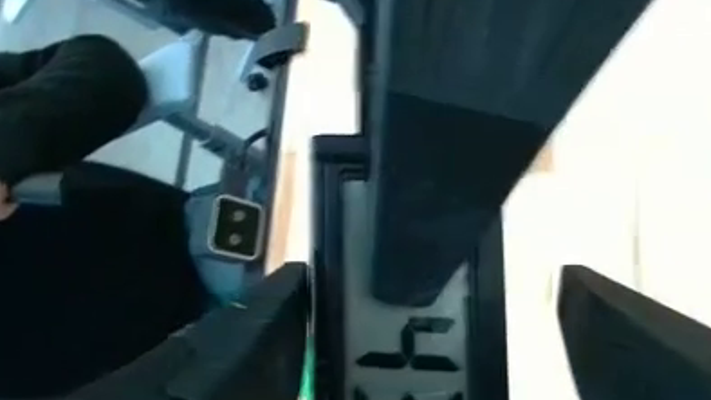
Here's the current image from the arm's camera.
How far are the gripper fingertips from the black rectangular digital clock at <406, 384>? approx 1.9 centimeters
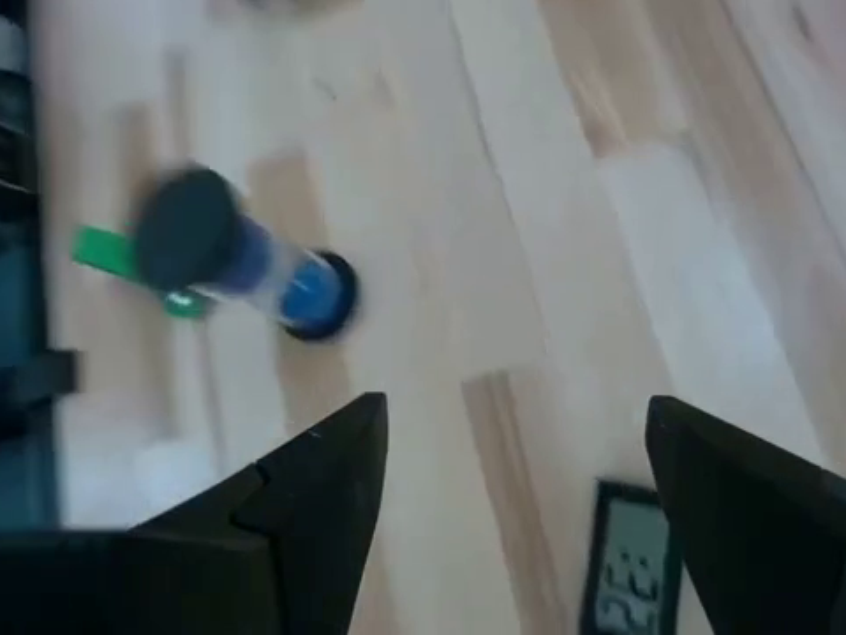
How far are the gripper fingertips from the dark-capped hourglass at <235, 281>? approx 14.0 centimeters
